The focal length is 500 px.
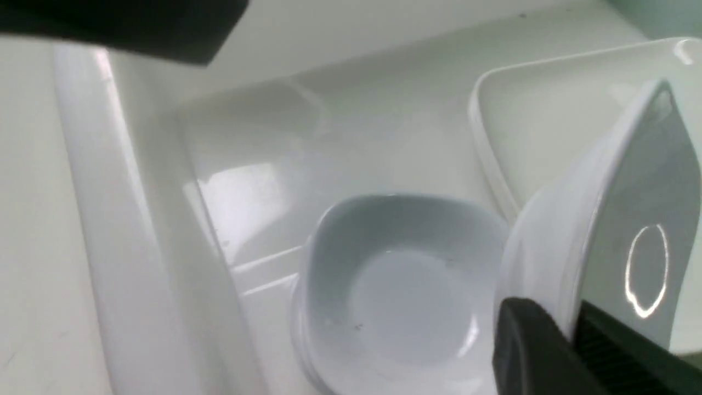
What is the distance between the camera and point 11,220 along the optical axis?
34.6 cm

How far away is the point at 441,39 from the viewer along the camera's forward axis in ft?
1.513

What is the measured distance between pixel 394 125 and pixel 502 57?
131 millimetres

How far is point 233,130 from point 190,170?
0.047 meters

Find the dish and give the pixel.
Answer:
[603,219]

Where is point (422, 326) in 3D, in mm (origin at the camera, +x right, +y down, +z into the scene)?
(34, 67, 280)

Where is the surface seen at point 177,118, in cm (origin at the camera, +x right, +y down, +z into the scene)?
(-14.6, -7.0, 39.5)

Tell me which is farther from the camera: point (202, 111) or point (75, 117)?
point (202, 111)

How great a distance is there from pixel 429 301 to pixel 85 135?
19.6cm

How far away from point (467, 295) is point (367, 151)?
0.153 meters

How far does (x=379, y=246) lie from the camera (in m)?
0.299

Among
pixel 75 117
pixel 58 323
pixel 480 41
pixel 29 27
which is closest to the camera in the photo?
pixel 29 27

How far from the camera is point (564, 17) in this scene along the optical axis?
0.484 m

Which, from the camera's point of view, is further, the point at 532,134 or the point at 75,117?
the point at 532,134

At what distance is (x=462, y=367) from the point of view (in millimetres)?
263

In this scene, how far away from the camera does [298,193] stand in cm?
36.7

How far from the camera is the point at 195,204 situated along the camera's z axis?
356mm

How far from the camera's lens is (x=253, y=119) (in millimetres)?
399
